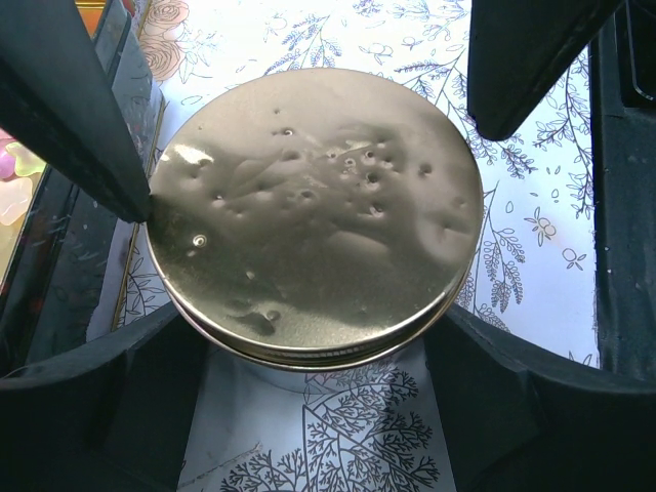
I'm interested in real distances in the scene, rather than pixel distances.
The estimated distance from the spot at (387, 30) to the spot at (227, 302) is 20.8 centimeters.
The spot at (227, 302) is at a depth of 8.5 centimeters.
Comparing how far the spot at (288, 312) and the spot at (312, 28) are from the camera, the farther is the spot at (312, 28).
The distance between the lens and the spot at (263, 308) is 8.4 centimeters.
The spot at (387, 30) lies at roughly 23.0 centimeters from the camera.
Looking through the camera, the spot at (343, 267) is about 8.7 centimeters away.
